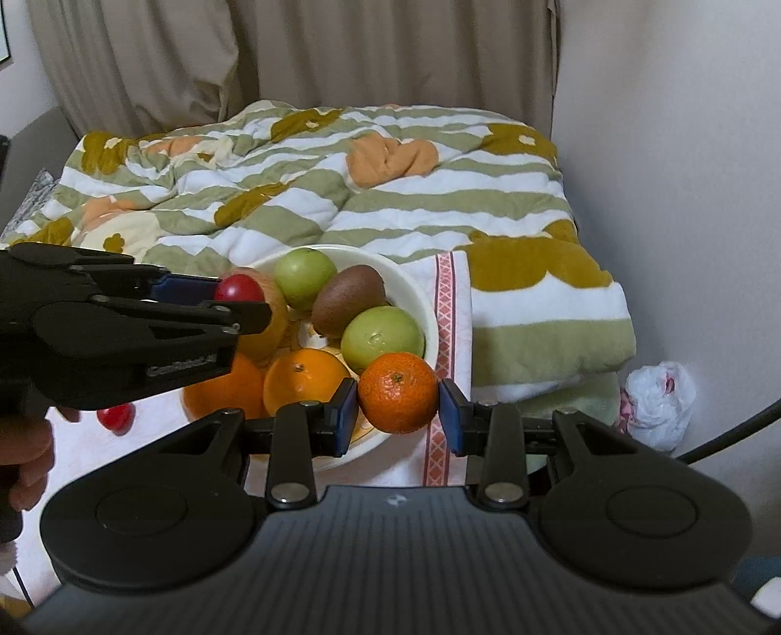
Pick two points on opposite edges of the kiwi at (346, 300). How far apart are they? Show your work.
True span ≈ 6.1 cm
Edge pixels: (312, 325), (380, 276)
Span in pixels = √((380 − 312)² + (325 − 276)²) = 84 px
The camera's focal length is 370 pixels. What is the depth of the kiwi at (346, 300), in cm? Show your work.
Distance = focal length × true span ÷ span in pixels = 370 × 6.1 ÷ 84 = 26.9 cm
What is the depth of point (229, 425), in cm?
8.3
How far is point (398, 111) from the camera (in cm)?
107.9
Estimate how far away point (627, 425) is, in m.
0.51
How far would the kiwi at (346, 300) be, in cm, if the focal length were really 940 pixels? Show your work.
Distance = focal length × true span ÷ span in pixels = 940 × 6.1 ÷ 84 = 68.3 cm
